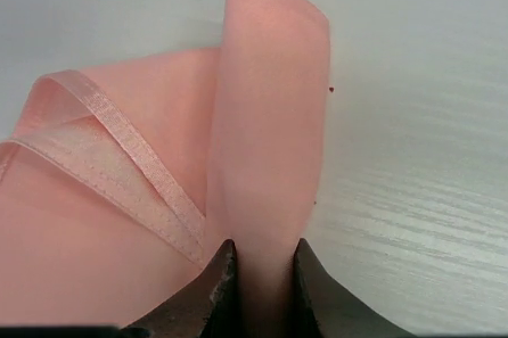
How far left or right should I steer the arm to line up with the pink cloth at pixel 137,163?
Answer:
0.049 m left.
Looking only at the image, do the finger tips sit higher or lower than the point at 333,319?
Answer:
Higher.
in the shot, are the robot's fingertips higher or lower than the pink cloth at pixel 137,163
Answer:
Lower.
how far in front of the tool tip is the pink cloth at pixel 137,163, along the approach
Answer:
0.038 m.
